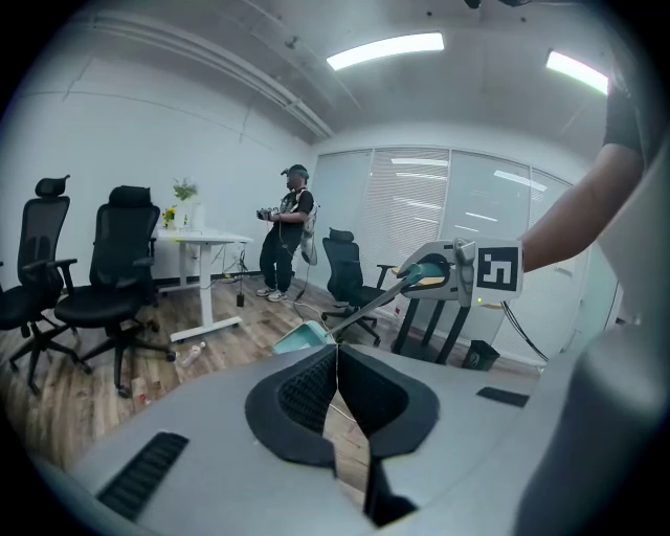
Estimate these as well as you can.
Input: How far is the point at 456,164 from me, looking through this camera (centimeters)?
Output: The camera is 151.8 cm from the point at 456,164.
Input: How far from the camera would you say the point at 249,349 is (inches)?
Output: About 39.9 in from the camera.
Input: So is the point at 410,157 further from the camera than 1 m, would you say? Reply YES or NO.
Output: YES
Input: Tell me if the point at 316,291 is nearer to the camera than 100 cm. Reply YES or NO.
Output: NO
